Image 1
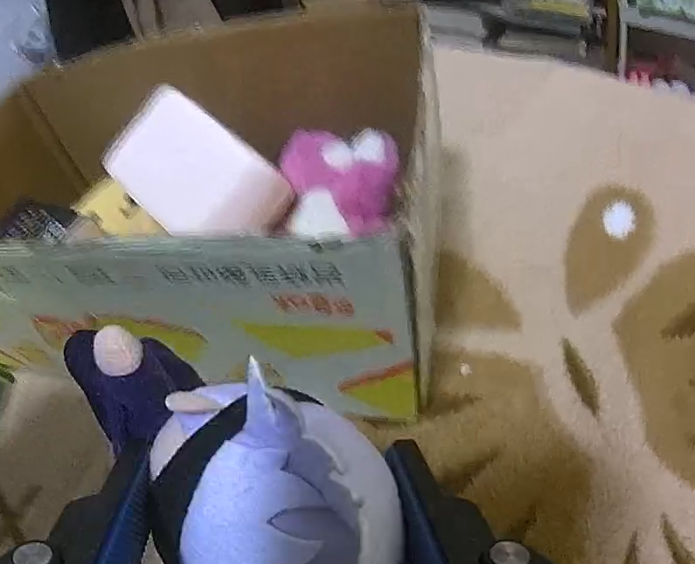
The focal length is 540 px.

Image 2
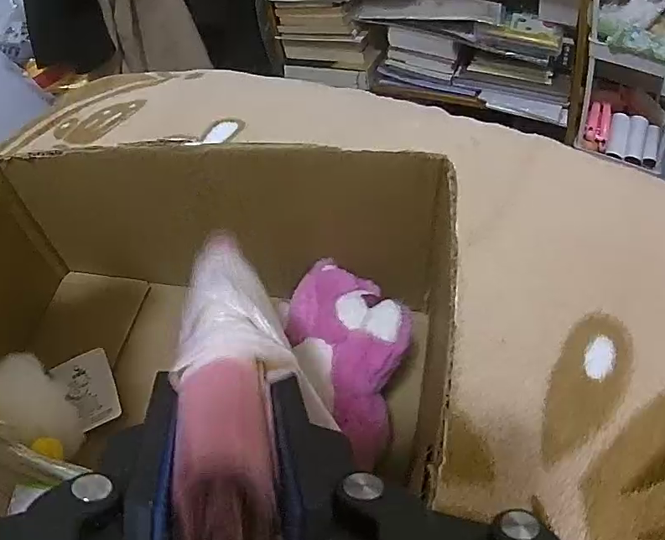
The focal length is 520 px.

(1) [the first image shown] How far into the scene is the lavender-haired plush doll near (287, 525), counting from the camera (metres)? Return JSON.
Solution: {"result_m": 0.086}
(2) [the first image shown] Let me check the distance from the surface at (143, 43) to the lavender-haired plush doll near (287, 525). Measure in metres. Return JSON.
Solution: {"result_m": 0.252}
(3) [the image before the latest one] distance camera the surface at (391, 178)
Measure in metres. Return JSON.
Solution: {"result_m": 0.230}
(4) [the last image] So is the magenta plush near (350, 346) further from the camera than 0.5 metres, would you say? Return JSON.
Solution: {"result": false}
